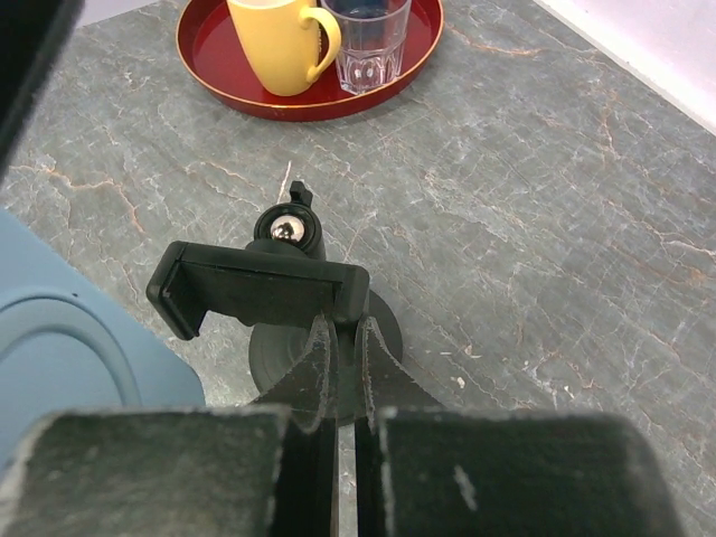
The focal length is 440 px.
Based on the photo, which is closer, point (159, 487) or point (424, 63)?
point (159, 487)

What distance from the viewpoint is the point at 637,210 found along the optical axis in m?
0.380

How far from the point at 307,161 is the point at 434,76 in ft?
0.583

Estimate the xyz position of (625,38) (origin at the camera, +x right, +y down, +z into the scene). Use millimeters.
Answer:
(300, -256, 481)

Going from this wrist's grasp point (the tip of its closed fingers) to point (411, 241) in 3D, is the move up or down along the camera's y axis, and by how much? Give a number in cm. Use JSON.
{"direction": "up", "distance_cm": 4.5}

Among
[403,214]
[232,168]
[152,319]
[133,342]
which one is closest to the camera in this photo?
[133,342]

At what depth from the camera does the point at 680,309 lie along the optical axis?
335mm

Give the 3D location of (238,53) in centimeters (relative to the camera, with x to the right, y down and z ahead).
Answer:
(-13.6, -25.1, 50.3)

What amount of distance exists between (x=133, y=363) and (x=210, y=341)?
0.244 meters

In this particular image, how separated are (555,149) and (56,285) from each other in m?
0.432

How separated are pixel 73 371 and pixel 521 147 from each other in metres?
0.422

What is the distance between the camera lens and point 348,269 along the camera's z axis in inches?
5.73

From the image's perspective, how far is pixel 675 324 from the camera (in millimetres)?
329

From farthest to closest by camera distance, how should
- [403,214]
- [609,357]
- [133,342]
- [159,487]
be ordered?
[403,214]
[609,357]
[133,342]
[159,487]

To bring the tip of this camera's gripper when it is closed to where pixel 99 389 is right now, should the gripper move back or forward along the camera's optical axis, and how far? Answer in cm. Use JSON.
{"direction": "back", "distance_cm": 5.9}

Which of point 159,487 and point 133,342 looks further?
point 133,342

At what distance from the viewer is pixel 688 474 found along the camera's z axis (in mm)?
281

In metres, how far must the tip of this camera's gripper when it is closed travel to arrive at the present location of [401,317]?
0.197

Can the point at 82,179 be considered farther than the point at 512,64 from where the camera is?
No

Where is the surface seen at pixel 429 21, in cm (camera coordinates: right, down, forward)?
(8.5, -28.8, 50.5)

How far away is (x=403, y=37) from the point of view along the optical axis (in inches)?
16.33

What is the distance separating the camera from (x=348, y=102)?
430mm

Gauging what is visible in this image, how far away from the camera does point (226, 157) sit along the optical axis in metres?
0.430

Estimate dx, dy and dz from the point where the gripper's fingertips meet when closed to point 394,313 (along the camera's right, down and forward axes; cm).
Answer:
(3.2, 1.4, 19.4)

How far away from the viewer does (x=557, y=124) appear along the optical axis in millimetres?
433

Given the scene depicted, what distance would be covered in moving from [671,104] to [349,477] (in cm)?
51.7

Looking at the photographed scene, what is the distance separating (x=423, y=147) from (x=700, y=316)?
26.9cm
